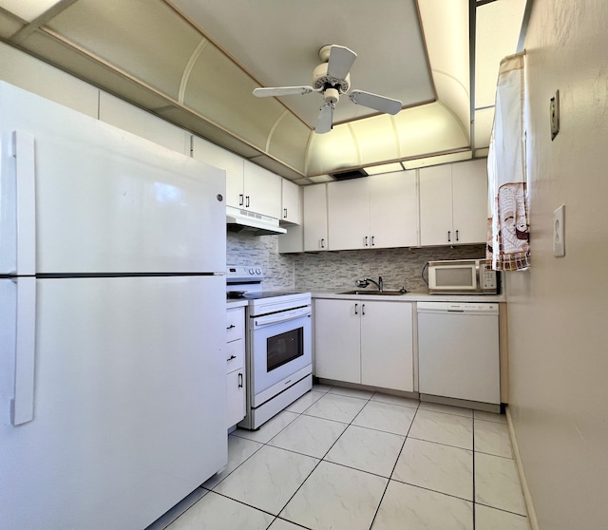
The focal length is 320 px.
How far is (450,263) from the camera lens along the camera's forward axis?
9.61 feet

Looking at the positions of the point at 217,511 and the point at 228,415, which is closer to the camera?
the point at 217,511

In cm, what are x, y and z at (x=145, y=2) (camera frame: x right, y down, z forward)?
(-78, -129, 157)

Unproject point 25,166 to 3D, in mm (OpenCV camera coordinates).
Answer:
(-865, -305, 988)

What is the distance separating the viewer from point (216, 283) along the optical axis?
1744 mm

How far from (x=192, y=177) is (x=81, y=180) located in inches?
21.4

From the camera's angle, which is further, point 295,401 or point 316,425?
point 295,401

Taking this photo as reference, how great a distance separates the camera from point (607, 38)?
623 mm

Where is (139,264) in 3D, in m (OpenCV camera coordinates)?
(-0.70, 0.00, 1.34)

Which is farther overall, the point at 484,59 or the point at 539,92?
the point at 484,59

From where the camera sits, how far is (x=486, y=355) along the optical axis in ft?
8.32

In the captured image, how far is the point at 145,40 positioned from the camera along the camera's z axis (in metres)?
1.71

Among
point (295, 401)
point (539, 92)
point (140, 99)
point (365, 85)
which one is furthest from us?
point (295, 401)

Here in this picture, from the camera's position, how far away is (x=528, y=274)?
1.52m

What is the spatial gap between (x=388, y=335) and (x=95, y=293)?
2.37 m

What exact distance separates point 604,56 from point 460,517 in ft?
5.91

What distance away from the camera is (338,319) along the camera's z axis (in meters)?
3.13

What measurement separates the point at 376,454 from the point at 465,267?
5.80 feet

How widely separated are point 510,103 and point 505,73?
0.15 m

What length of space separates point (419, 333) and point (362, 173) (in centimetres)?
171

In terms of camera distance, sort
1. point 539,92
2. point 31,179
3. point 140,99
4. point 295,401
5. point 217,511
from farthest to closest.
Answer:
1. point 295,401
2. point 140,99
3. point 217,511
4. point 539,92
5. point 31,179

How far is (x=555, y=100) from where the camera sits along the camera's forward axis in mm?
981

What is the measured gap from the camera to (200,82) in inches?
81.0
